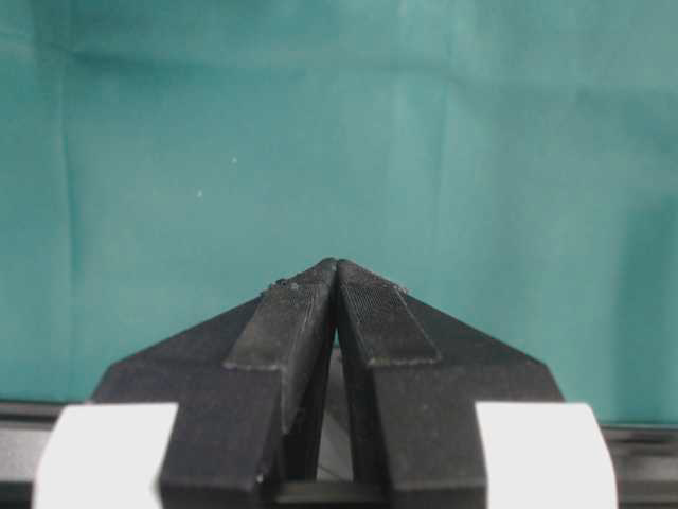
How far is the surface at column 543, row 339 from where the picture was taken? Roughly 47.5 cm.
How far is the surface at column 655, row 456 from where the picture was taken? Roughly 48.8 cm.
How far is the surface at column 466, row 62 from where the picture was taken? Roughly 43.6 cm.
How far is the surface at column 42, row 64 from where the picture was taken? Roughly 42.5 cm.
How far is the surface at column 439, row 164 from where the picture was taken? Roughly 44.8 cm.
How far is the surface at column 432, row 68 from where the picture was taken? Roughly 43.6 cm.
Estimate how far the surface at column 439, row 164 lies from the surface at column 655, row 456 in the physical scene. Roughly 26.7 cm.
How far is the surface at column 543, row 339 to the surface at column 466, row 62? Roughly 19.9 cm.
